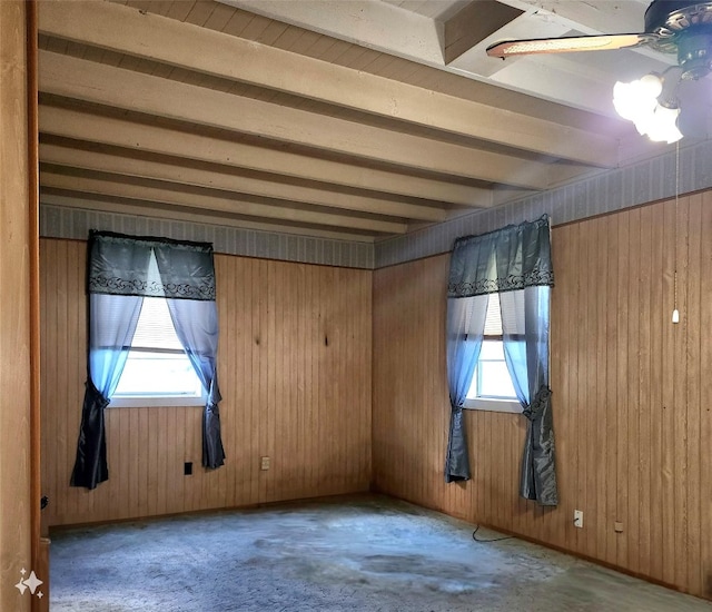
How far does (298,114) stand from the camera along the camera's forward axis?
151 inches

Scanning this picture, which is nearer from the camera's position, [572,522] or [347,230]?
[572,522]

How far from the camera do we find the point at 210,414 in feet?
19.8

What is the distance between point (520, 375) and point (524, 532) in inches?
49.7

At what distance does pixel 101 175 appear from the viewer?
16.0ft

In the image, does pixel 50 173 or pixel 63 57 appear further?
pixel 50 173

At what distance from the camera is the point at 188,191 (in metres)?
5.28

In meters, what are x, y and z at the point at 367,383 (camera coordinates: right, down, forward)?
(0.13, 0.87, 7.11)

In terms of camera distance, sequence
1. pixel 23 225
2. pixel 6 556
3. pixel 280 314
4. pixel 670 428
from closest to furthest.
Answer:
pixel 6 556 → pixel 23 225 → pixel 670 428 → pixel 280 314

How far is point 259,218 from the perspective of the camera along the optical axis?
19.9ft

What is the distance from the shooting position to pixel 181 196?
17.5 feet

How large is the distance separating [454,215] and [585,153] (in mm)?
1811

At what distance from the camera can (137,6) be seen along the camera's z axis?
278 cm

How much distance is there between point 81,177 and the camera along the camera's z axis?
16.1 feet

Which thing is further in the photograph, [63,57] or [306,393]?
[306,393]

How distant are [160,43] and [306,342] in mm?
4179

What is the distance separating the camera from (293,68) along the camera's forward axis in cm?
319

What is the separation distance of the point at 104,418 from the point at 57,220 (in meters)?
1.79

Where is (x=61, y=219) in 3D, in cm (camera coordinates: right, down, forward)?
(-260, -76, 557)

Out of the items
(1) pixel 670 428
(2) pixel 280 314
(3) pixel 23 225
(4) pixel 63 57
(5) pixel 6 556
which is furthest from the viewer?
(2) pixel 280 314

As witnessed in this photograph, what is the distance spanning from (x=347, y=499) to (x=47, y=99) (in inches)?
185

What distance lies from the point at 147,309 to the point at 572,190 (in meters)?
3.87

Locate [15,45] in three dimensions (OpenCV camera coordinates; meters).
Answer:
(-0.97, -0.74, 1.79)
